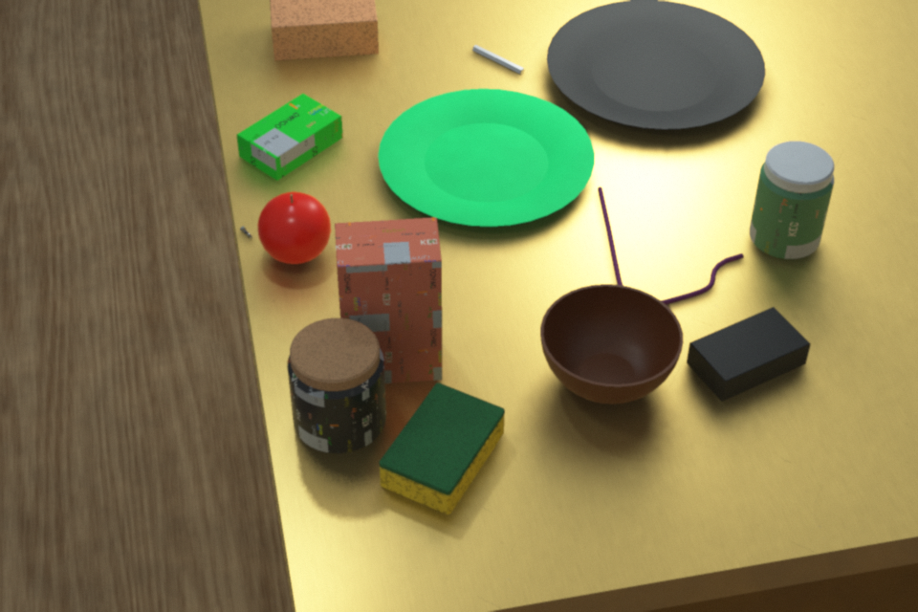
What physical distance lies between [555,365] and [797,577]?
0.489 m

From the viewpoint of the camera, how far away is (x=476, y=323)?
1.573 metres

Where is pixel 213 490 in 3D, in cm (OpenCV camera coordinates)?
(-38.6, 29.0, 240.6)

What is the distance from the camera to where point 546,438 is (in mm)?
1464

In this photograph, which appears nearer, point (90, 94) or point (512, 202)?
point (512, 202)

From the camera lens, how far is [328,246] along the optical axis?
165.5 centimetres

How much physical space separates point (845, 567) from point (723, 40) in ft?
3.402

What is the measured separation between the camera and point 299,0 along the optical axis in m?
1.900

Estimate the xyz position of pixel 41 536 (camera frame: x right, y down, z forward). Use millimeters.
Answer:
(-639, 354, 2340)

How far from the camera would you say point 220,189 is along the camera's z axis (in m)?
2.919

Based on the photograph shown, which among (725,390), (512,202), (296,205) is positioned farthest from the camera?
(512,202)

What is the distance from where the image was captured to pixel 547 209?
1.677m

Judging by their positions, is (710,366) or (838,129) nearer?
(710,366)

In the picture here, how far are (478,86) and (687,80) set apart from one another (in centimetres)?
25.4

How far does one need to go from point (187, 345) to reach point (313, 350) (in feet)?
4.162

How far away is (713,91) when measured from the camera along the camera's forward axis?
6.062ft

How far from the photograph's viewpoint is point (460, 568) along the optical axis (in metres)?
1.357
